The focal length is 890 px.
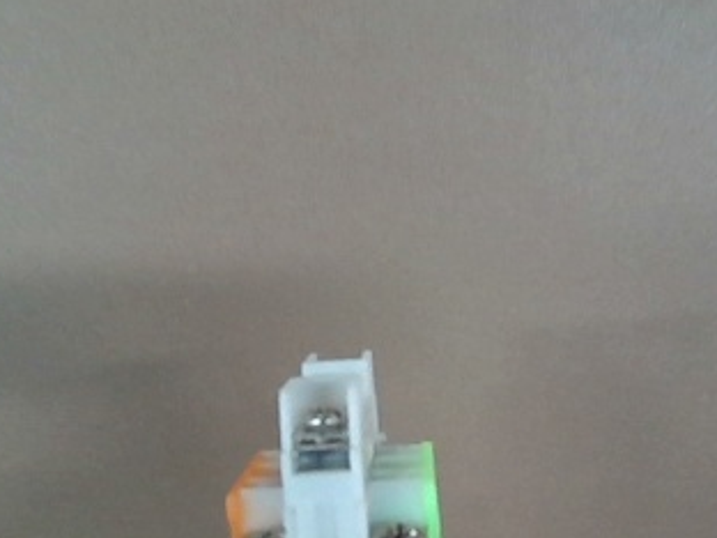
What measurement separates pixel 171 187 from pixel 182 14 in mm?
42

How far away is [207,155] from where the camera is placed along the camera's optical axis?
23.1cm

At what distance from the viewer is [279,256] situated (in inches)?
9.20

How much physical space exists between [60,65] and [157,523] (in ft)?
0.40

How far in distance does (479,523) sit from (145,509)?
91mm

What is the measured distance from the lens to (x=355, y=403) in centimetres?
13.0

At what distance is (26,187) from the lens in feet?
0.77

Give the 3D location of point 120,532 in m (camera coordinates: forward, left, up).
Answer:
(0.244, 0.065, -0.072)

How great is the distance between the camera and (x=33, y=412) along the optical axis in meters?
0.24

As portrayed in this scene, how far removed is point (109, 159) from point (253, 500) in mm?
129

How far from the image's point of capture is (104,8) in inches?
8.98

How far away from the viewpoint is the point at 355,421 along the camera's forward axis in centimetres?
12.8

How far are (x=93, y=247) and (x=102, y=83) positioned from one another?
41mm

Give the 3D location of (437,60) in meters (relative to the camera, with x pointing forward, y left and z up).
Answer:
(0.226, -0.020, 0.052)

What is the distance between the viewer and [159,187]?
23.3cm

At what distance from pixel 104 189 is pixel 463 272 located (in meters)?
0.09

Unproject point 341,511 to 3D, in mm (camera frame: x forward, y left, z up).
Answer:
(120, 2, -33)

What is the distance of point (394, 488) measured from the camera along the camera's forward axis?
0.417 feet
